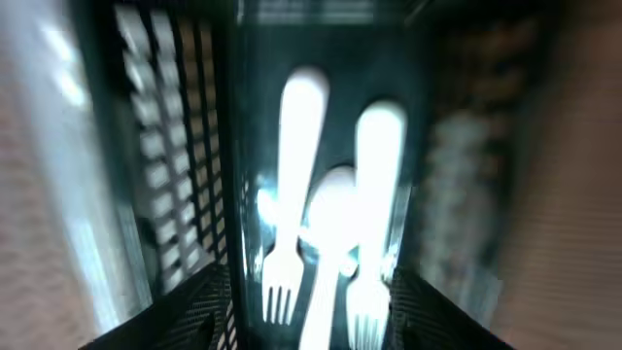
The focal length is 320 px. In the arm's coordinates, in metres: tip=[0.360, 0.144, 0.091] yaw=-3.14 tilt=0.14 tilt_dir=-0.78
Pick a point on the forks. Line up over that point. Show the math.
Forks: at (282, 194)
Going straight down, the gripper lands at: (324, 180)
Offset right in the image ≈ -0.025 m
Offset up in the image ≈ -0.009 m
Image right, in the arm's axes = (cos(yaw), sin(yaw)) = (cos(-3.14), sin(-3.14)) = (-1.000, -0.002)
Image up, in the arm's axes = (-sin(yaw), cos(yaw)) = (0.002, -1.000)
Move = offset right × image right + offset up × image up = -0.025 × (-1.000, -0.002) + (-0.009) × (0.002, -1.000) = (0.025, 0.009) m
New position = tip + move = (0.360, 0.144) + (0.025, 0.009) = (0.385, 0.153) m
Length of the move = √(0.025² + 0.009²) = 0.027 m
Already lined up (within 0.02 m)? 0.027 ≥ 0.02, so no
